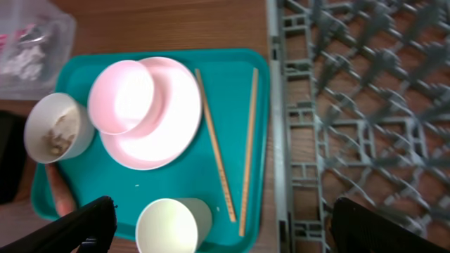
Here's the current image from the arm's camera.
Relative to the cup, is a rightward gripper move in the camera view a move away from or toward it? Away from.
Turning the photo upside down by spinning it 180 degrees, on which side would the grey rack at (405, 124) appear, left or right? Left.
